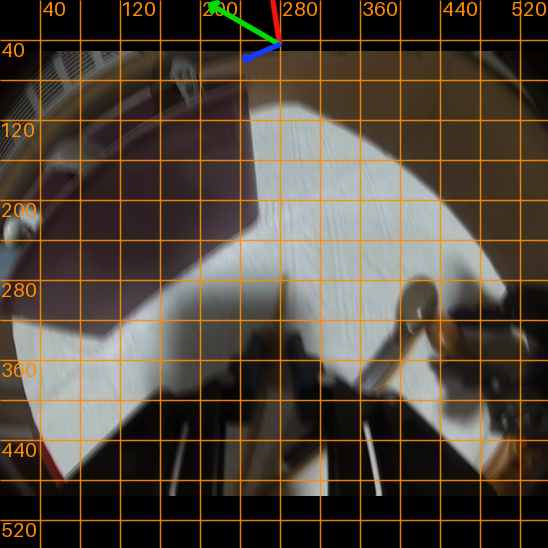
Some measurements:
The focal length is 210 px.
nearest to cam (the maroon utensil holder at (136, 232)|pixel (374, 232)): maroon utensil holder at (136, 232)
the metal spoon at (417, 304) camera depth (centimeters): 12.5
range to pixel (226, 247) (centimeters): 14.5
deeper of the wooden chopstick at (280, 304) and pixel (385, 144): pixel (385, 144)
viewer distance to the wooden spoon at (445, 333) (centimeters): 10.9
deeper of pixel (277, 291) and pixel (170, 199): pixel (277, 291)
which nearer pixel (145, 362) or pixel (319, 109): pixel (145, 362)
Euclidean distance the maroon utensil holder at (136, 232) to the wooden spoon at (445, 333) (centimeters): 19.7
